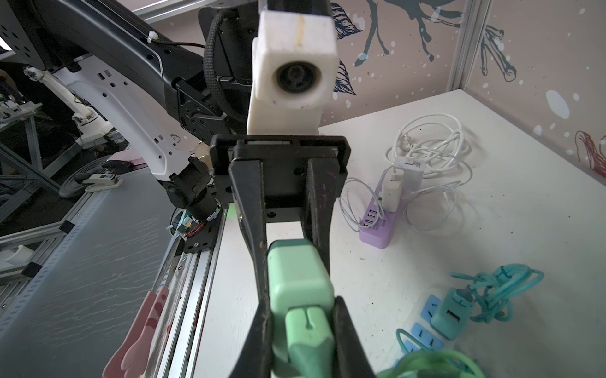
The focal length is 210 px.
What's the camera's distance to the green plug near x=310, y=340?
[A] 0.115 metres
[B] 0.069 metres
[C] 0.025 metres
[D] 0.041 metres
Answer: B
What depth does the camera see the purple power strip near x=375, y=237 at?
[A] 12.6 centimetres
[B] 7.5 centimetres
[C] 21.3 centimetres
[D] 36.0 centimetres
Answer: D
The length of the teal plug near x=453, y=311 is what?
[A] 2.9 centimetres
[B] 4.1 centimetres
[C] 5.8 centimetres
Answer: C
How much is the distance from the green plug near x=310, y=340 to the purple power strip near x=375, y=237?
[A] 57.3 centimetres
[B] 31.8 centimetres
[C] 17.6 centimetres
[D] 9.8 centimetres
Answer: B
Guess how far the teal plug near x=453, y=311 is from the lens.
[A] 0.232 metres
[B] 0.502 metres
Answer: A
